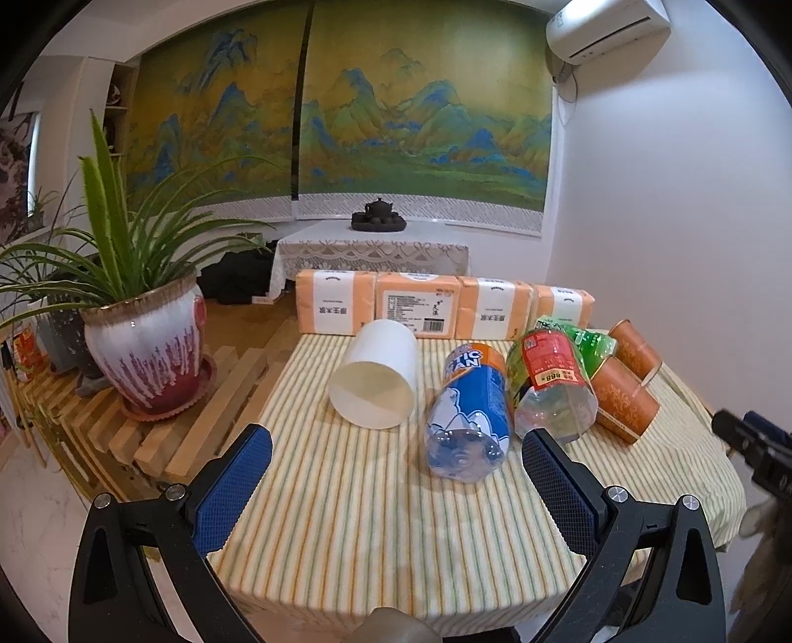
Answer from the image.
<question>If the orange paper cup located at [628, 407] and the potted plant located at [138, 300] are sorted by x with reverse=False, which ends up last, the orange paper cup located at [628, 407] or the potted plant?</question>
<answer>the orange paper cup</answer>
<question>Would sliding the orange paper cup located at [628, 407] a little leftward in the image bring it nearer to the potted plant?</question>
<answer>yes</answer>
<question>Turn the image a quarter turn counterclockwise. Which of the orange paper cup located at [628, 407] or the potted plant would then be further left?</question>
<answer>the potted plant</answer>
